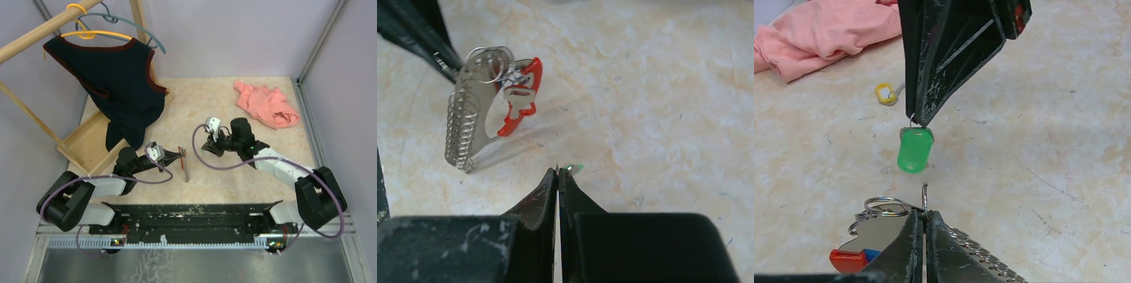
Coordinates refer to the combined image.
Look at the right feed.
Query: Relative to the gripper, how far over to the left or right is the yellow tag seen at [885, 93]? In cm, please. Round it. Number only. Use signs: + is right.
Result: -6
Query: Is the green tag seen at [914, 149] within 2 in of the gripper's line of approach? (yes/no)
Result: yes
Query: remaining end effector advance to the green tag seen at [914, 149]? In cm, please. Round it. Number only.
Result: 8
